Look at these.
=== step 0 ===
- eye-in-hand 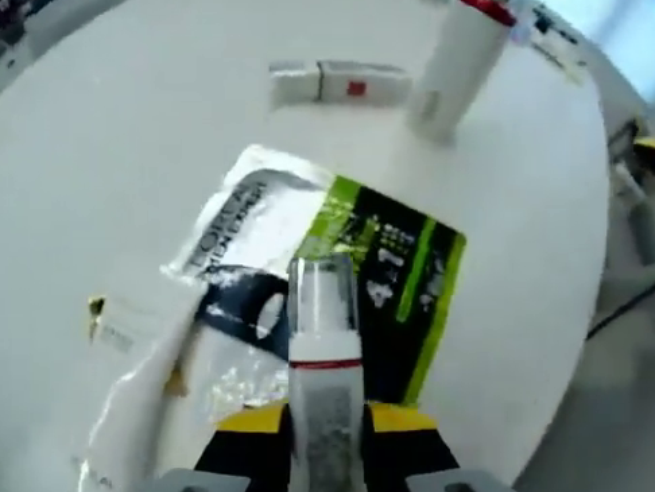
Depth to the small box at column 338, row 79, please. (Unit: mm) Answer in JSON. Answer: {"answer_mm": 203}
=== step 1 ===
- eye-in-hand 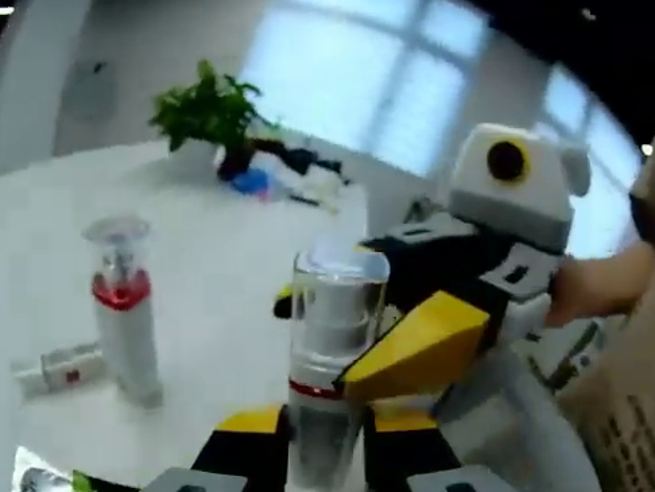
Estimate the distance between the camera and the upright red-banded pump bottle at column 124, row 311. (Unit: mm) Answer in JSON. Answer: {"answer_mm": 147}
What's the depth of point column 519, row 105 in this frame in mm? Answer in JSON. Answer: {"answer_mm": 1781}
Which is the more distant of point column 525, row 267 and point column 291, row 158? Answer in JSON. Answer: {"answer": "point column 291, row 158"}
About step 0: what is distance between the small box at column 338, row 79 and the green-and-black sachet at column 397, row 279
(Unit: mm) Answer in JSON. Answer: {"answer_mm": 162}
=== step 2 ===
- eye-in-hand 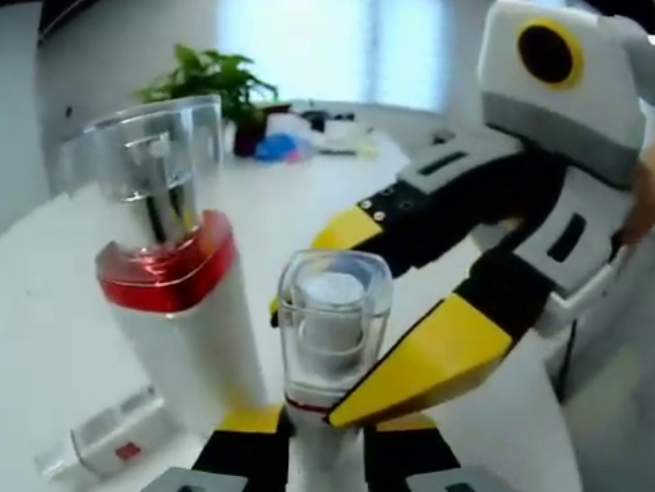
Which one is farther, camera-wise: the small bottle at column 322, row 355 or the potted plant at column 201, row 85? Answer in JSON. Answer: {"answer": "potted plant"}
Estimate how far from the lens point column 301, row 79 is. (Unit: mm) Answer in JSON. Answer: {"answer_mm": 1787}
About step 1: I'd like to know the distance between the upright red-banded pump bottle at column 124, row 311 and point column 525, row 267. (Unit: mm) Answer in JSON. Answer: {"answer_mm": 228}
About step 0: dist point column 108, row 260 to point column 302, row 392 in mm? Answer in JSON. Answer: {"answer_mm": 148}
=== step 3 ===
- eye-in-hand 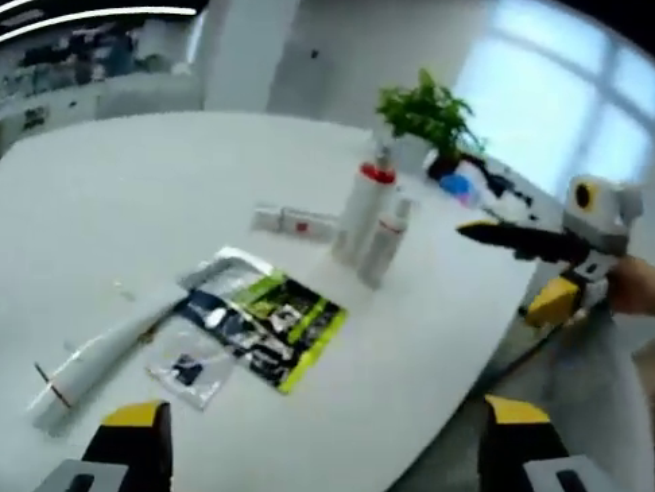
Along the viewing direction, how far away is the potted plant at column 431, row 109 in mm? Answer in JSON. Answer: {"answer_mm": 911}
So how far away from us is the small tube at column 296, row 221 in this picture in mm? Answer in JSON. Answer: {"answer_mm": 384}
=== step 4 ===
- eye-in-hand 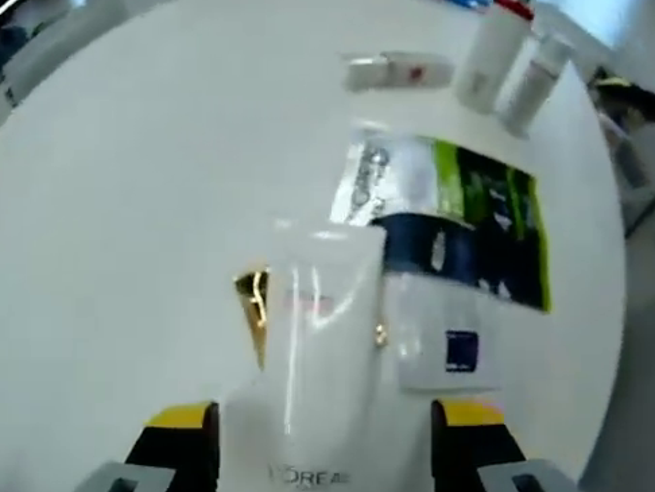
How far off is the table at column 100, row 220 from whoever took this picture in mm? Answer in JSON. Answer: {"answer_mm": 161}
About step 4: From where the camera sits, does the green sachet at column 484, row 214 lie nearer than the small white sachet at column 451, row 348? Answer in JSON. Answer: {"answer": false}
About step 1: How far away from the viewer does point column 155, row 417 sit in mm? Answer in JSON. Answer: {"answer_mm": 186}
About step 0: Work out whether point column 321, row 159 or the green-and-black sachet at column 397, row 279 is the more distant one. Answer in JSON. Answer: {"answer": "point column 321, row 159"}
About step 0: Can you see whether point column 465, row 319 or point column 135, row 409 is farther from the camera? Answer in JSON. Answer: {"answer": "point column 465, row 319"}
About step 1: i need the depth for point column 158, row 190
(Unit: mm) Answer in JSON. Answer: {"answer_mm": 651}
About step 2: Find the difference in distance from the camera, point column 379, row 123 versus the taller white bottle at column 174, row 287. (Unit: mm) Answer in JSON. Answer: {"answer_mm": 1883}
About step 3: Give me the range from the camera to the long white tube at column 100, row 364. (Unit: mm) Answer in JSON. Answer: {"answer_mm": 150}
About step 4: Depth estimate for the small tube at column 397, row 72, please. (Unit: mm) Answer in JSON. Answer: {"answer_mm": 229}
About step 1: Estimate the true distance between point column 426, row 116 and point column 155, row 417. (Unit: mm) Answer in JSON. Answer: {"answer_mm": 2271}
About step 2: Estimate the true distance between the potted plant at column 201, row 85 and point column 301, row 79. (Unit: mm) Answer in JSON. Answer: {"answer_mm": 1376}
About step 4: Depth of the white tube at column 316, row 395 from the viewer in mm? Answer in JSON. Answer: {"answer_mm": 123}
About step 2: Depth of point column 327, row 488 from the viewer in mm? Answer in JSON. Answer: {"answer_mm": 110}
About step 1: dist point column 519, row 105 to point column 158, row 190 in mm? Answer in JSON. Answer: {"answer_mm": 2559}
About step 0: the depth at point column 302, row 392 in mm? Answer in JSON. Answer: {"answer_mm": 94}
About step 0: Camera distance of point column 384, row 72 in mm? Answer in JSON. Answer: {"answer_mm": 207}
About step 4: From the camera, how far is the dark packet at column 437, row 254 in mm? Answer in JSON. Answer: {"answer_mm": 158}
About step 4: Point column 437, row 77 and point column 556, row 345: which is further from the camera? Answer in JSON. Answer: {"answer": "point column 437, row 77"}
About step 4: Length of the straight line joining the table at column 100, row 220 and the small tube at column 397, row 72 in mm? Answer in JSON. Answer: {"answer_mm": 279}
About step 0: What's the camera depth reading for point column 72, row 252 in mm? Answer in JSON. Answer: {"answer_mm": 142}
